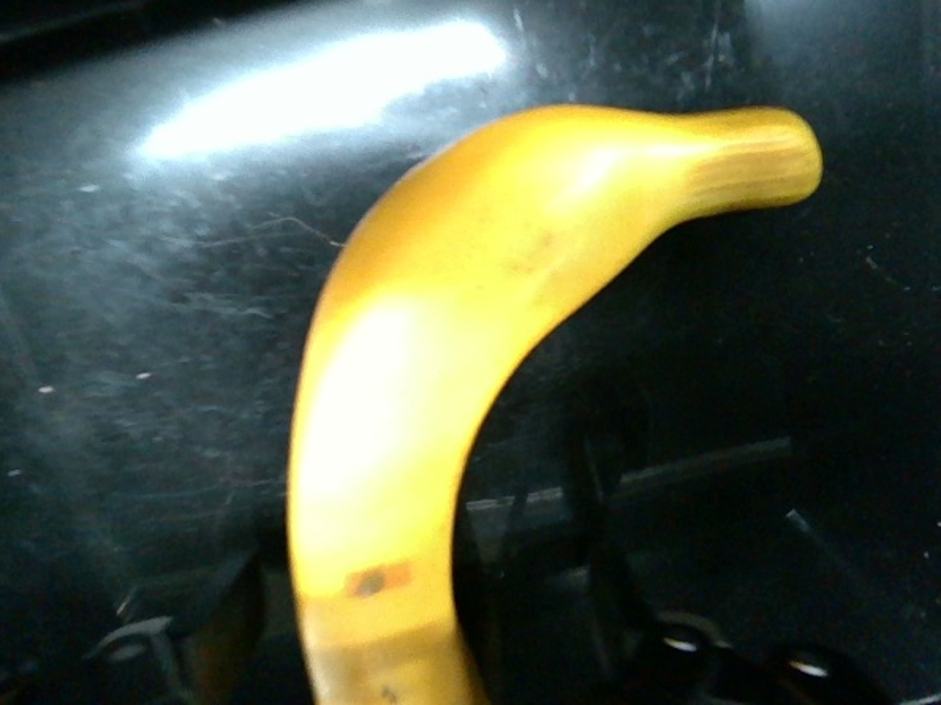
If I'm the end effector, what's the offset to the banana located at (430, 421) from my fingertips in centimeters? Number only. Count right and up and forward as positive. 0.4, 5.2, -5.4
